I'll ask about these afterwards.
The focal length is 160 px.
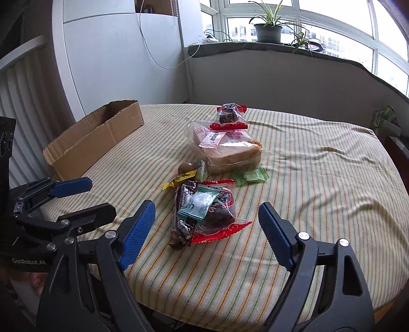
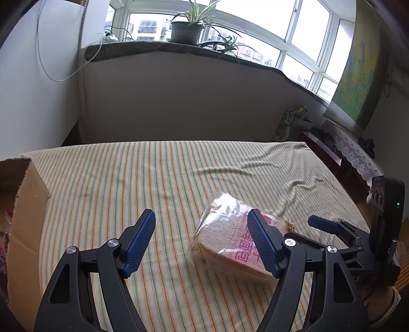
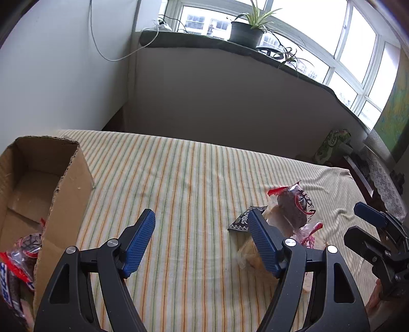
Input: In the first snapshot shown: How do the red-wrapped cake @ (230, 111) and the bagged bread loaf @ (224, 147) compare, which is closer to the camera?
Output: the bagged bread loaf
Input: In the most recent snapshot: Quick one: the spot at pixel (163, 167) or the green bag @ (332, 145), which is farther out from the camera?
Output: the green bag @ (332, 145)
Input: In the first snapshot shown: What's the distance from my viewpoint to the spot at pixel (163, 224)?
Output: 16.1 centimetres
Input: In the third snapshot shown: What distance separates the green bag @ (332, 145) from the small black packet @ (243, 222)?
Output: 89.8 centimetres
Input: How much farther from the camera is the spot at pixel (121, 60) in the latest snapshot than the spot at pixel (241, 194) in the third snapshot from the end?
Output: 21.9 centimetres
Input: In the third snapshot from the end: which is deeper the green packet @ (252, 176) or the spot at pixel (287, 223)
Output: the green packet @ (252, 176)
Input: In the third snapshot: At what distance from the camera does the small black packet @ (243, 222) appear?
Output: 17.3 centimetres
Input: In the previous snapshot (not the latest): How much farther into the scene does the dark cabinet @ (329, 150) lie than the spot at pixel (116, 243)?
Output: 66.2 centimetres
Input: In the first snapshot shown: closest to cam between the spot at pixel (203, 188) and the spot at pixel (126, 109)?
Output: the spot at pixel (203, 188)
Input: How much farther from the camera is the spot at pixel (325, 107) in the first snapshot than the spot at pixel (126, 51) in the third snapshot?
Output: 16.7 centimetres
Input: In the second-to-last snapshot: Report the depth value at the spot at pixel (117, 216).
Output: 16.1 centimetres
